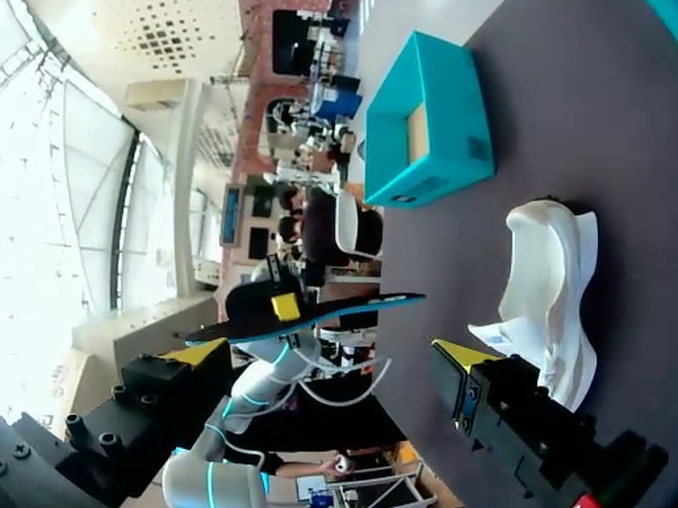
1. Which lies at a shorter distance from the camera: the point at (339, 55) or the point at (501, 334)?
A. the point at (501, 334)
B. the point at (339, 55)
A.
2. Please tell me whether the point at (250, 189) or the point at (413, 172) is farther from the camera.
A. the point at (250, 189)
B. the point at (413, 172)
A.
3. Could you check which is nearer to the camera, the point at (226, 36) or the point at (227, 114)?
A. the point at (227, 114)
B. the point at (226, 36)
B.
